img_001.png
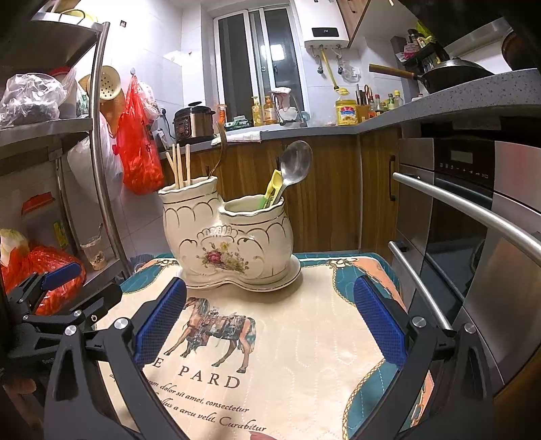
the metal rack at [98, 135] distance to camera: 16 inches
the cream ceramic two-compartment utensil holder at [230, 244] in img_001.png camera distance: 9 inches
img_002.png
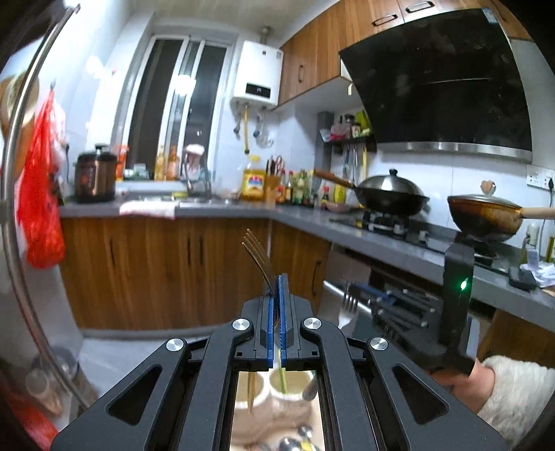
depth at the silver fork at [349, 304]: 10 inches
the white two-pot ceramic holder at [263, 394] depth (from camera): 8 inches
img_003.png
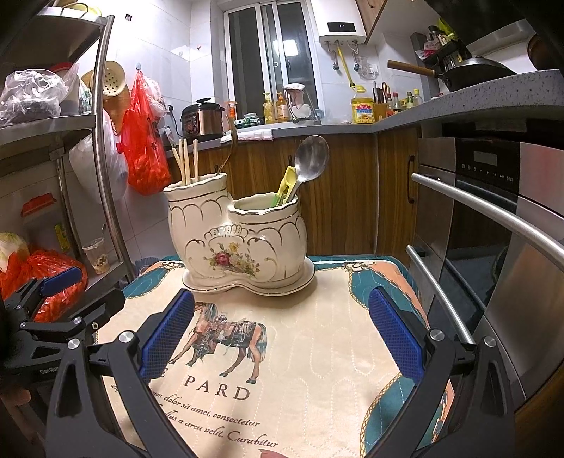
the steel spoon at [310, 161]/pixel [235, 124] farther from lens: pixel [235, 124]
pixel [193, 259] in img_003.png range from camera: 10 inches
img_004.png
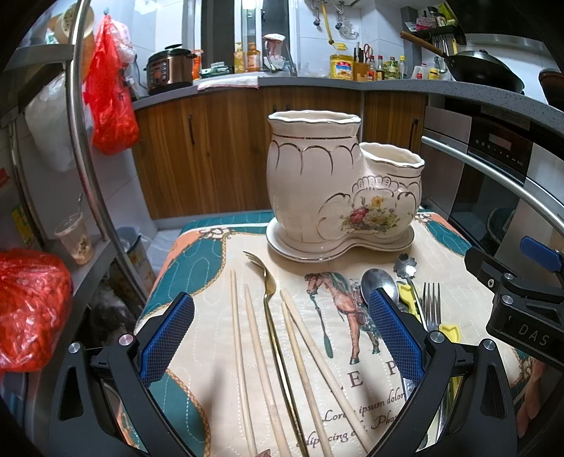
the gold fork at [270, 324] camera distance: 7 inches
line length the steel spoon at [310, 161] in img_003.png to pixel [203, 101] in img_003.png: 52 inches
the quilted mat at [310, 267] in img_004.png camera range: 9 inches
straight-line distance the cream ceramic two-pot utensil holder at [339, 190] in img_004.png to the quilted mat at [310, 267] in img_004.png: 4 inches
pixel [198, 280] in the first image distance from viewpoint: 11 inches
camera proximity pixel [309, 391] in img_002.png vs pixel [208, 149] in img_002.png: pixel [309, 391] in img_002.png
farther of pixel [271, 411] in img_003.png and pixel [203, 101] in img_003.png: pixel [203, 101] in img_003.png
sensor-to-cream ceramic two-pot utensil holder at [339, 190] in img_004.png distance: 7 inches
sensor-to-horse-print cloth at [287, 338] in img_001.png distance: 7 inches
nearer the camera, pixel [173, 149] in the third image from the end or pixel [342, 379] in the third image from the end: pixel [342, 379] in the third image from the end
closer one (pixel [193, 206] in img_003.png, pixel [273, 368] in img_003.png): pixel [273, 368] in img_003.png
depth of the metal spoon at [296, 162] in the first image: 9 inches
